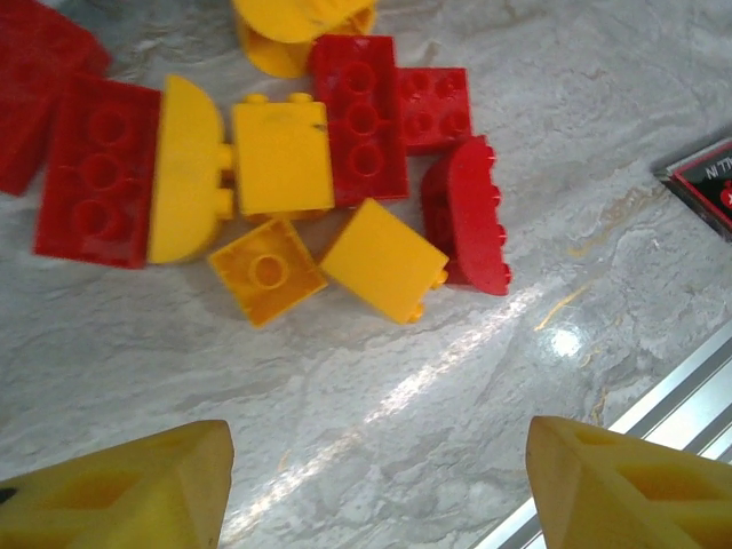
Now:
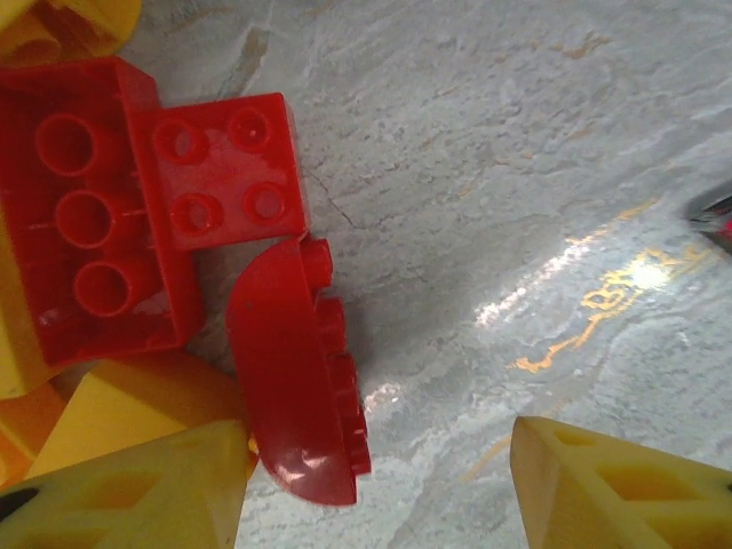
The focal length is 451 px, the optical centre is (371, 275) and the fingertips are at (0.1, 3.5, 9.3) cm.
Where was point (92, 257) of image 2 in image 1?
[363, 141]
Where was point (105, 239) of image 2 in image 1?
[372, 132]
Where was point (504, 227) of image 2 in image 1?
[558, 166]
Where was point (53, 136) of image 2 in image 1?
[351, 73]
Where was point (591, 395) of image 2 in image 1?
[609, 275]
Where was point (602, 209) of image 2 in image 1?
[608, 162]
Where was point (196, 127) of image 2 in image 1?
[421, 79]
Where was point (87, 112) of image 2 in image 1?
[367, 64]
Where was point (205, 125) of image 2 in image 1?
[426, 79]
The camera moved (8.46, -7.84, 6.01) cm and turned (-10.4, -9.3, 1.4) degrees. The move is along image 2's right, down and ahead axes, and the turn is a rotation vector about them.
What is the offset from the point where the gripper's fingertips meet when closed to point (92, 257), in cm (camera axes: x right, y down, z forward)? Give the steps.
In image 1: (363, 141)
Lens distortion: small
Without the rotation = (363, 141) rotated by (10.4, 9.3, -1.4) degrees = (434, 43)
Parallax in x = 434 - 92 = 342 px
Pixels from centre = 434 - 371 = 63 px
Depth = (focal length * move right - pixels from centre * move ahead) / parallax = (451 * 8.46 - 63 * 6.01) / 342 = (3815.46 - 378.63) / 342 = 3436.83 / 342 = 10.0 cm
Right of the camera = (x - centre x) * depth / focal length = (92 - 371) * 10.0 / 451 = -6.2 cm
Down from the camera = (y - centre y) * depth / focal length = (257 - 275) * 10.0 / 451 = -0.4 cm
Offset = (right, down, depth) - fingertips = (-6.2, -0.4, 10.0) - (0.1, 3.5, 9.3) = (-6.3, -3.9, 0.7) cm
Between the fingers? no
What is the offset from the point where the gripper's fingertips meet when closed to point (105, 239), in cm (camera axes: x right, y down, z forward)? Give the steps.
In image 1: (372, 132)
Lens distortion: small
Without the rotation = (372, 132) rotated by (10.4, 9.3, -1.4) degrees = (444, 31)
Parallax in x = 444 - 105 = 339 px
Pixels from centre = 444 - 371 = 73 px
Depth = (focal length * move right - pixels from centre * move ahead) / parallax = (451 * 8.46 - 73 * 6.01) / 339 = (3815.46 - 438.73) / 339 = 3376.73 / 339 = 10.0 cm
Right of the camera = (x - centre x) * depth / focal length = (105 - 371) * 10.0 / 451 = -5.9 cm
Down from the camera = (y - centre y) * depth / focal length = (239 - 275) * 10.0 / 451 = -0.8 cm
Offset = (right, down, depth) - fingertips = (-5.9, -0.8, 10.0) - (0.1, 3.5, 9.3) = (-6.0, -4.3, 0.7) cm
Between the fingers? no
